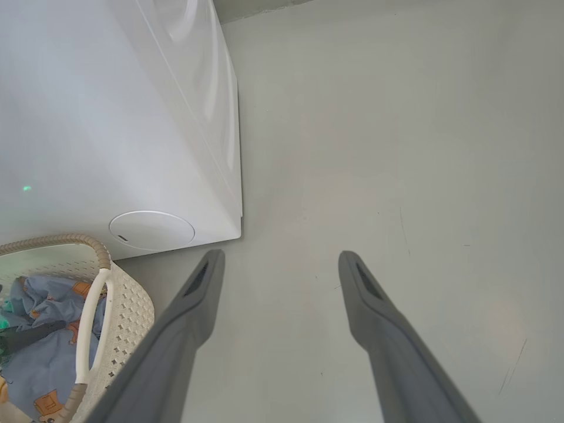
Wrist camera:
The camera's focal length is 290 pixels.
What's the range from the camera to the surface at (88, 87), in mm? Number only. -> 197
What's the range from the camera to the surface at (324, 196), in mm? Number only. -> 446
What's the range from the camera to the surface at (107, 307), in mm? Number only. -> 276
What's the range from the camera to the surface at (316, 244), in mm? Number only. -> 406
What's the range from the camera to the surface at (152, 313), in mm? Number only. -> 371
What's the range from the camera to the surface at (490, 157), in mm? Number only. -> 431
